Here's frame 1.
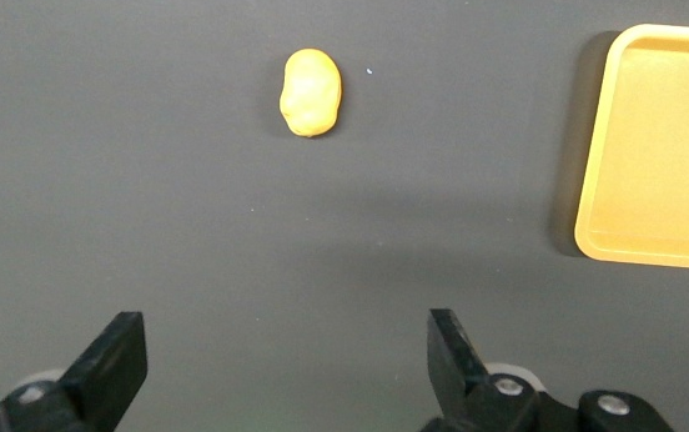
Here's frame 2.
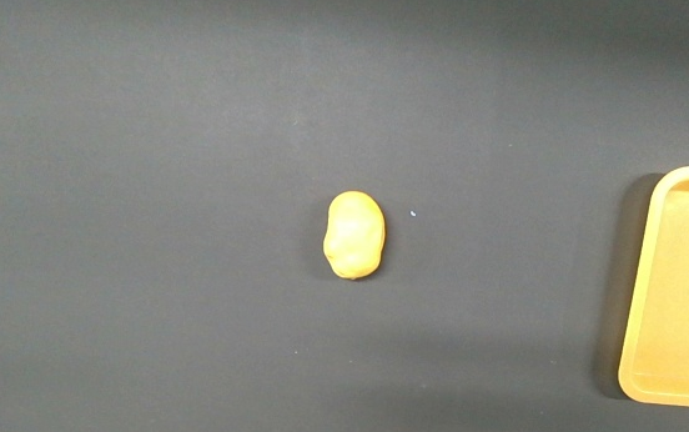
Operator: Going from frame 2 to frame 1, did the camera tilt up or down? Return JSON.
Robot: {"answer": "down"}
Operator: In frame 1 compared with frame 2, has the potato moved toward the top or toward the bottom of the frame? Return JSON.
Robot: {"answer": "toward the top"}
